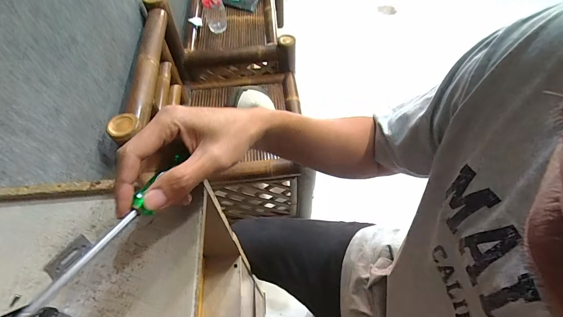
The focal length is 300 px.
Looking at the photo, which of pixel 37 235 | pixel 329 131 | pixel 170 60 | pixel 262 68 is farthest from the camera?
pixel 262 68

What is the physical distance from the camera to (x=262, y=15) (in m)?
1.304

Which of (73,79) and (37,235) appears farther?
(73,79)

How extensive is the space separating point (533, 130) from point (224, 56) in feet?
3.408

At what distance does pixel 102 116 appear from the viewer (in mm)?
700

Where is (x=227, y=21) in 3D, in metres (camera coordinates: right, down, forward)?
(-0.228, -0.573, 1.256)

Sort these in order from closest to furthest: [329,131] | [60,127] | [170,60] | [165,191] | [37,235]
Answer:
[165,191] → [37,235] → [329,131] → [60,127] → [170,60]

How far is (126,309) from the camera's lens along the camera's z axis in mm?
262

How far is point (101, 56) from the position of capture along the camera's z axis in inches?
28.21

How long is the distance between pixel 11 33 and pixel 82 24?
0.642ft

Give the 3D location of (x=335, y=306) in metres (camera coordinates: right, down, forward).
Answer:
(0.110, 0.300, 0.608)

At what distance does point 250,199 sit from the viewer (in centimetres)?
101.4

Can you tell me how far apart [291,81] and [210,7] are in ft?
1.444

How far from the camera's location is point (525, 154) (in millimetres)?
237

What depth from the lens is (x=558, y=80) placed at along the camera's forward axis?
0.712ft

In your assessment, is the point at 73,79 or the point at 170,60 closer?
the point at 73,79

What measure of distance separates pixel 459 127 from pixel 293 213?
34.73 inches

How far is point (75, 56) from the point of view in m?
0.626

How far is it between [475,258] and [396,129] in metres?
0.176

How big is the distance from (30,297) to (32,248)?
0.161ft

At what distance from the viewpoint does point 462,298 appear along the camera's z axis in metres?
0.312

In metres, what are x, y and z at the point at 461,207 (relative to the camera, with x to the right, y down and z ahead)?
(0.178, 0.048, 0.297)

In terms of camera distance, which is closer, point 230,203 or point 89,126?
point 89,126
